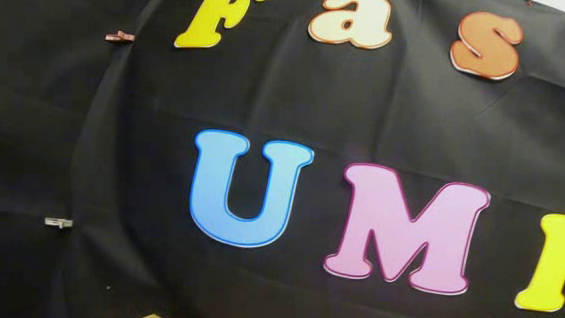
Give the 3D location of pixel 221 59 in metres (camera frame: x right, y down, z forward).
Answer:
(-0.202, -0.343, 0.952)

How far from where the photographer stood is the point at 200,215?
0.859 metres

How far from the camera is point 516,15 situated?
29.15 inches

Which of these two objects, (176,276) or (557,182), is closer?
(557,182)

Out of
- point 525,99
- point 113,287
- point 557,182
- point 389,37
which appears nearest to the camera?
point 557,182

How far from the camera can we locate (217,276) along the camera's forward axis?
819 millimetres

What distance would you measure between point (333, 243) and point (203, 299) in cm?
42.1

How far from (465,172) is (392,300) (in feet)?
1.320

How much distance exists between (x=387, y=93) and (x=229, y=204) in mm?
517

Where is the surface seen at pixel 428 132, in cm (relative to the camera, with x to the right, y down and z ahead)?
(34.9, -8.0, 73.8)

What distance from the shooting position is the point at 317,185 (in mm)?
784

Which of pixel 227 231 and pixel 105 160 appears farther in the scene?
pixel 105 160

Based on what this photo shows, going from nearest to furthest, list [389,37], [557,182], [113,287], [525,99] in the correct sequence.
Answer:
[557,182]
[525,99]
[389,37]
[113,287]

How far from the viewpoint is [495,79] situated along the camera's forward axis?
0.723 meters

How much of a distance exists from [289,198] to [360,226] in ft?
0.619

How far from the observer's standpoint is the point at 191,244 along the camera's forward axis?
859mm

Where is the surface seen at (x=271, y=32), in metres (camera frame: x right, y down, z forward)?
(-0.058, -0.433, 0.927)

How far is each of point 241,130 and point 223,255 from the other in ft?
1.229

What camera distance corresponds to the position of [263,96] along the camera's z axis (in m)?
0.877

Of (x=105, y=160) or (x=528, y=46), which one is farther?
(x=105, y=160)

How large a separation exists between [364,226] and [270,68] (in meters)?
0.547

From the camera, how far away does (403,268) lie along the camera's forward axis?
0.685m

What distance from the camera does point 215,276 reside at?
82.1cm
